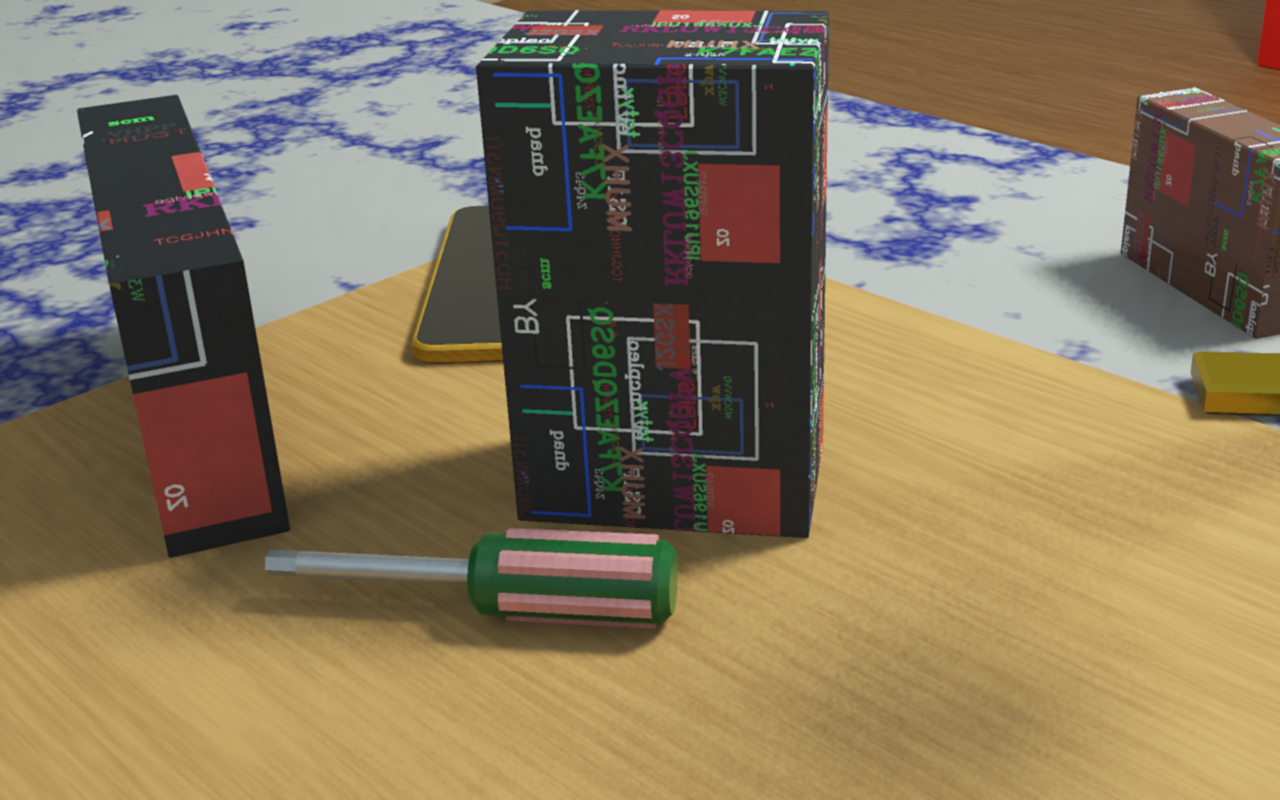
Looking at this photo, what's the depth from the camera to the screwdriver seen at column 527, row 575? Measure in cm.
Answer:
Approx. 45.0 centimetres.
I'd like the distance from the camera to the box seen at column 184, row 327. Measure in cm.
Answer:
Approx. 47.1 centimetres.
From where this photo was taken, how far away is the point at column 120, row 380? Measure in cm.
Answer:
Approx. 61.8 centimetres.
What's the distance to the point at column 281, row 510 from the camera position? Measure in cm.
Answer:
Approx. 50.9 centimetres.
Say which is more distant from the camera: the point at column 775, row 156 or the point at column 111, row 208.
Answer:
The point at column 111, row 208.
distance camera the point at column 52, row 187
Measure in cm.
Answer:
Approx. 82.3 centimetres.
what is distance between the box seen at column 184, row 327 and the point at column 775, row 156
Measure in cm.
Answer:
Approx. 18.3 centimetres.
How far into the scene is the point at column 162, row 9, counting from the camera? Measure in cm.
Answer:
Approx. 115.8 centimetres.
